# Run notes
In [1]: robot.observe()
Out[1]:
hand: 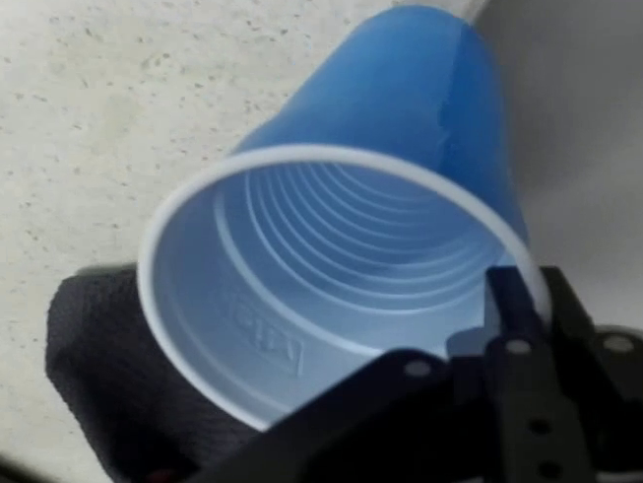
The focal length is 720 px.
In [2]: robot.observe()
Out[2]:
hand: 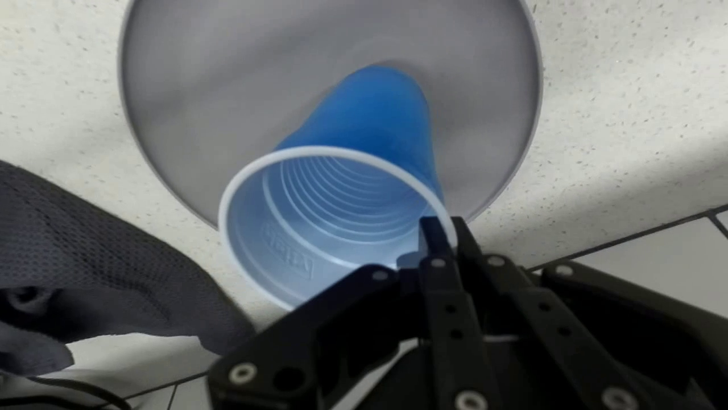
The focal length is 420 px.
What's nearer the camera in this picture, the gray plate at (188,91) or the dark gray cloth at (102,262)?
Closer: the gray plate
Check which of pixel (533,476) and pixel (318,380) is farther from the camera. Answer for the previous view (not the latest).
Pixel (318,380).
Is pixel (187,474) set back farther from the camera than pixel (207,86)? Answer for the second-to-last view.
yes
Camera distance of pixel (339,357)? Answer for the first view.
202 millimeters from the camera.
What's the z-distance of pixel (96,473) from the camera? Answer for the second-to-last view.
About 498 millimeters from the camera.
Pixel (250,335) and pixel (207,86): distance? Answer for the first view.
About 141 millimeters apart.
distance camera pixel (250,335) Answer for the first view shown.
195 millimeters from the camera.
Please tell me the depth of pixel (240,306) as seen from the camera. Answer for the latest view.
Close to 428 millimeters.
